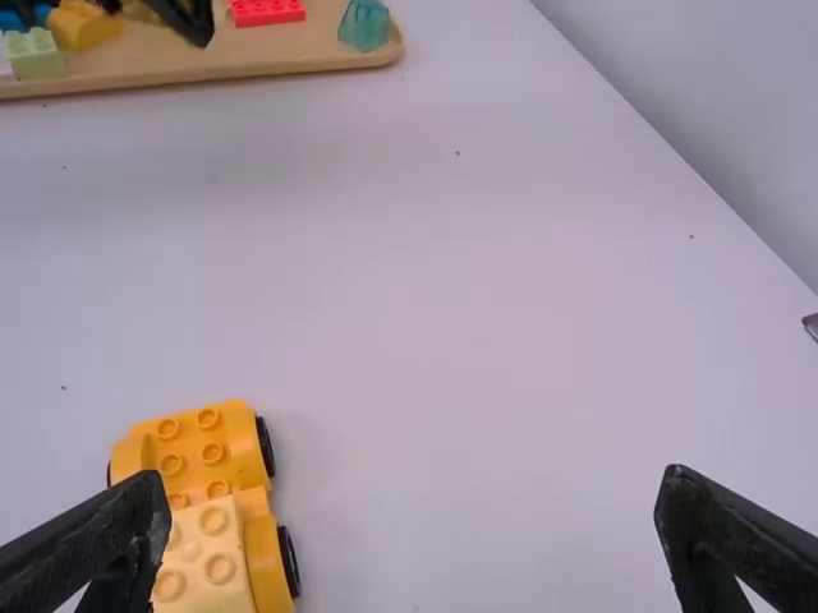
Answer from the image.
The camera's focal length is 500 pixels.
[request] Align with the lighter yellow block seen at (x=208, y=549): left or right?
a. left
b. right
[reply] a
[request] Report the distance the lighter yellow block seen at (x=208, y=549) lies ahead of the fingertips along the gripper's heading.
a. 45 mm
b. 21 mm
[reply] a
